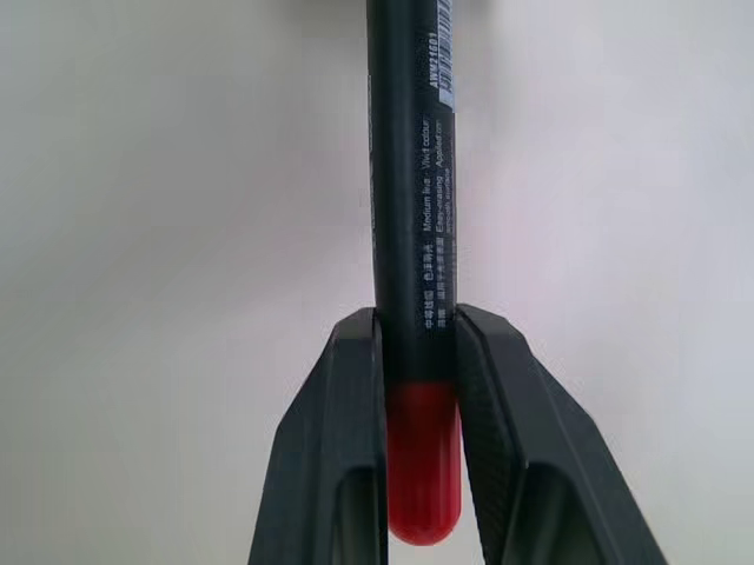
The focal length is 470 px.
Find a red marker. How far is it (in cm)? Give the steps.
Location: (412, 120)
Opposite edges: (374, 272), (454, 271)
Span in pixels = √((454 - 374)² + (272 - 271)²) = 80 px
True span ≈ 1.5 cm
Depth = focal length × true span / span in pixels = 470 × 1.5 / 80 = 8.8 cm
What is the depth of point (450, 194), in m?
0.089
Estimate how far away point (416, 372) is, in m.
0.086
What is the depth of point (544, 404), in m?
0.064
